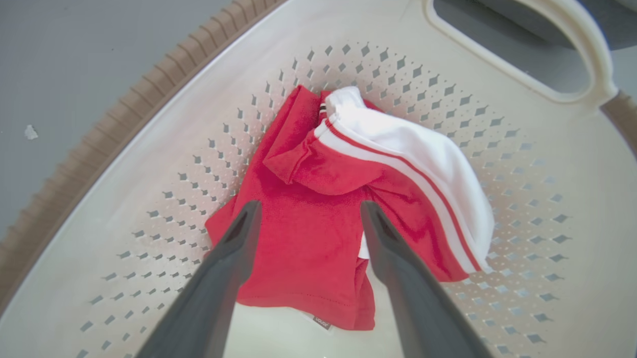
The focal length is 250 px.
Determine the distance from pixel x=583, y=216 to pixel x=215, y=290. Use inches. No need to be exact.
Roughly 7 inches

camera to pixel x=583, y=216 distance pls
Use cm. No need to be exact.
Roughly 13 centimeters

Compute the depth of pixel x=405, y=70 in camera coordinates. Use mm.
Roughly 165 millimeters

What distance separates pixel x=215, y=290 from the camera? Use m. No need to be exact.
Roughly 0.07 meters

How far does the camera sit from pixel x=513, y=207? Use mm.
Roughly 169 millimeters

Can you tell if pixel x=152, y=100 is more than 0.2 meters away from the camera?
No

